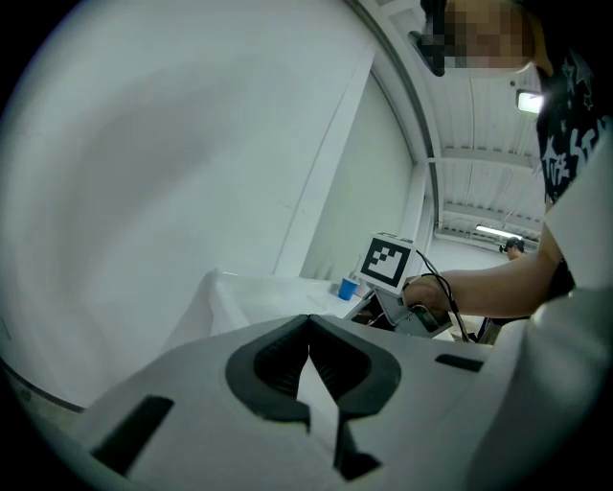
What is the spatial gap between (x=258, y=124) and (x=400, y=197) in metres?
1.608

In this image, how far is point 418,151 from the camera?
1353 millimetres

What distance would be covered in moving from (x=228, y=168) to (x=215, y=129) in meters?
0.090

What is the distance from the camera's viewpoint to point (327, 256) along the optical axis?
73.5cm

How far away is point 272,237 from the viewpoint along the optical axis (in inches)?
14.39

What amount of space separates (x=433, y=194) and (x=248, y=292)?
2.969m

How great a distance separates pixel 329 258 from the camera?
74.9 centimetres

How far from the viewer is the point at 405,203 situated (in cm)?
155.8

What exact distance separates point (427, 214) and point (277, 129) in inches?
103.34

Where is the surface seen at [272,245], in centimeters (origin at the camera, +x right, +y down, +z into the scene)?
(-8.9, 0.2, 37.0)

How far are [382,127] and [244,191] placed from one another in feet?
4.147

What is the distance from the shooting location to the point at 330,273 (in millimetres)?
795

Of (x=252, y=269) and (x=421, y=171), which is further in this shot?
(x=421, y=171)

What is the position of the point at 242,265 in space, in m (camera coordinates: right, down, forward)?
(-0.153, 0.051, 0.329)

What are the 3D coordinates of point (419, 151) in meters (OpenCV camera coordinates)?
(1.386, -1.149, 1.330)

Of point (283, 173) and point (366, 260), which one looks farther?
point (283, 173)

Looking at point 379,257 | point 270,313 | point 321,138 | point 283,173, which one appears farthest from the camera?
point 321,138

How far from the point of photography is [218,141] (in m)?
0.237

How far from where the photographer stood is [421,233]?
1.944 meters

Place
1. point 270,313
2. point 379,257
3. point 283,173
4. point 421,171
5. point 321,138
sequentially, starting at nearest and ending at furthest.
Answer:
1. point 379,257
2. point 270,313
3. point 283,173
4. point 321,138
5. point 421,171

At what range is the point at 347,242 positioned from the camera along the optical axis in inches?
32.76

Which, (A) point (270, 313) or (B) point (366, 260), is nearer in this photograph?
(B) point (366, 260)

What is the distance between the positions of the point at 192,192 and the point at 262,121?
0.233m
